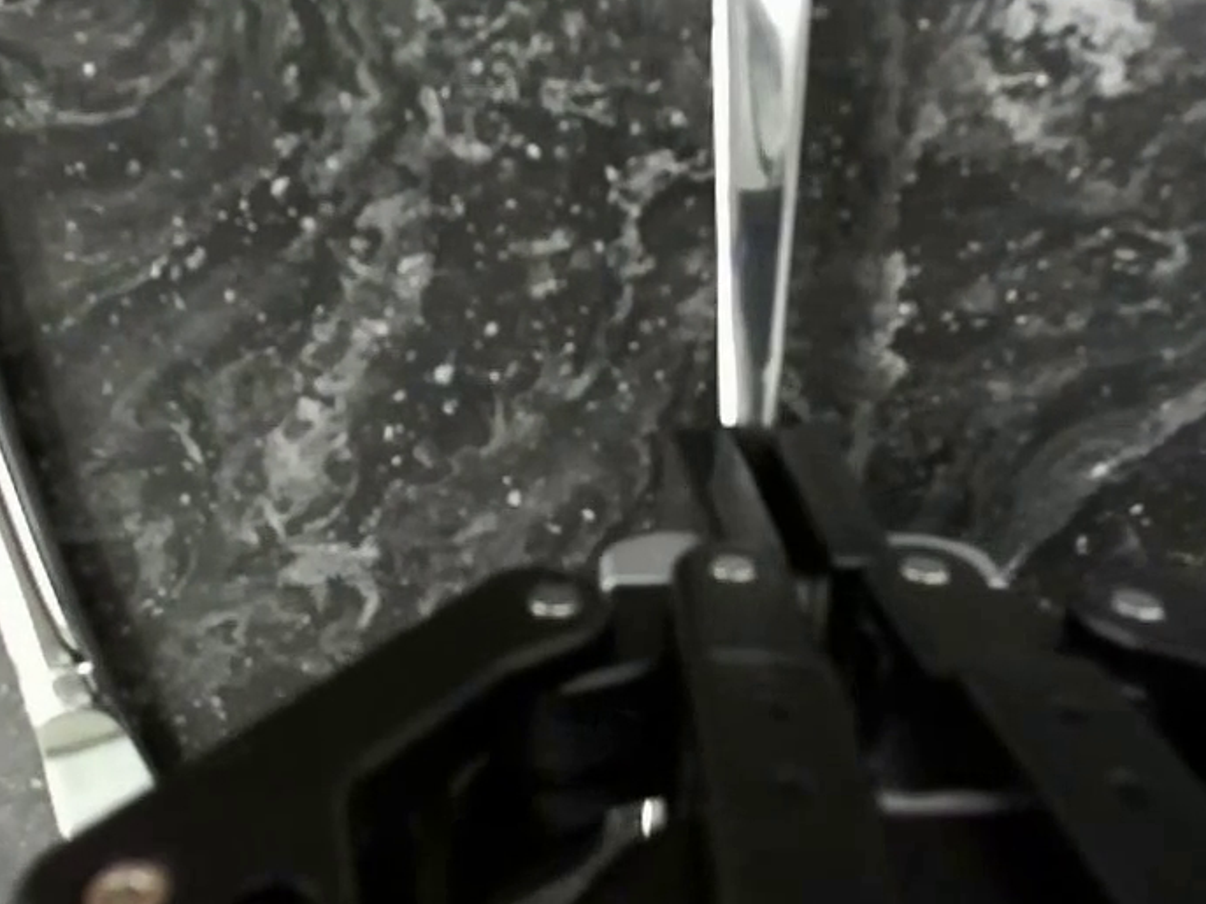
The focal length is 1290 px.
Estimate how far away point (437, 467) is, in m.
0.18
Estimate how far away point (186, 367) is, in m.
0.18
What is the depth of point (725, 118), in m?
0.17
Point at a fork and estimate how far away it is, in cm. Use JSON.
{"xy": [762, 72], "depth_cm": 16.6}
